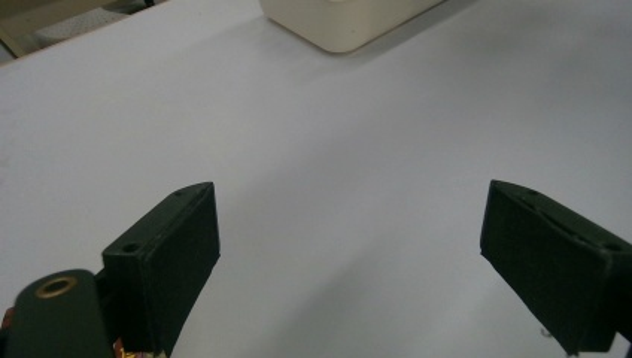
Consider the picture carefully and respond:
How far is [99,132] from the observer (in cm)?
24.4

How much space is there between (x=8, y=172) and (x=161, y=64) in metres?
0.143

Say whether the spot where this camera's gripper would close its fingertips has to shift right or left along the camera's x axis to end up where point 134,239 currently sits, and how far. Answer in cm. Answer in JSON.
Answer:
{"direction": "left", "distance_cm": 4.7}

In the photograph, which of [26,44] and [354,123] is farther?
[26,44]

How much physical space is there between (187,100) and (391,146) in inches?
6.50

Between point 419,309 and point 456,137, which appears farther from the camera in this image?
point 456,137

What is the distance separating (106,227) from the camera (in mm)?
189

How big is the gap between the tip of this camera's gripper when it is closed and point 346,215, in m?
0.065

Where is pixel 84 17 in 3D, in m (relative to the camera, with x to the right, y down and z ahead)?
(-1.083, -0.755, 1.494)

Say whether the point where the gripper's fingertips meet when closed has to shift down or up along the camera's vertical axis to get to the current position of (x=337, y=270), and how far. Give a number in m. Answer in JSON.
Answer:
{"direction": "down", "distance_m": 0.037}

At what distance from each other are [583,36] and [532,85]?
82 millimetres

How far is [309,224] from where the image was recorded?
0.176m

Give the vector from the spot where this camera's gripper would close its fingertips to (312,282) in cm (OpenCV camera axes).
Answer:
(-1.2, 4.2, 4.2)

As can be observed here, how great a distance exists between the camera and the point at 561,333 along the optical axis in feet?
0.229

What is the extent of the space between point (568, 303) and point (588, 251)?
13 millimetres

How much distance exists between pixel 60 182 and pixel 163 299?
8.10 inches

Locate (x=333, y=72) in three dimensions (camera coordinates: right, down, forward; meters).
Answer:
(0.013, -0.086, 0.260)

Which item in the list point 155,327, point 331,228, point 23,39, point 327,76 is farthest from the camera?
point 23,39

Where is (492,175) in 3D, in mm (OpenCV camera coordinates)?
(100, -2, 184)

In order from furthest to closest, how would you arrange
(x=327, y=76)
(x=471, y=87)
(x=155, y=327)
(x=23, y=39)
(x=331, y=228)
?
(x=23, y=39) → (x=327, y=76) → (x=471, y=87) → (x=331, y=228) → (x=155, y=327)

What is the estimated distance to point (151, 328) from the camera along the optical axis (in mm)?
64

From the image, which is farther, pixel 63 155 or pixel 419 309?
pixel 63 155

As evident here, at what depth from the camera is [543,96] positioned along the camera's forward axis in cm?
21.9

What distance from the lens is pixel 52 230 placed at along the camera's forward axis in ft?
0.629

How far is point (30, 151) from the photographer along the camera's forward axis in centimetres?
23.9

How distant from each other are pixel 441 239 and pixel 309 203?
7.3 cm

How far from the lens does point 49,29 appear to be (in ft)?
4.776
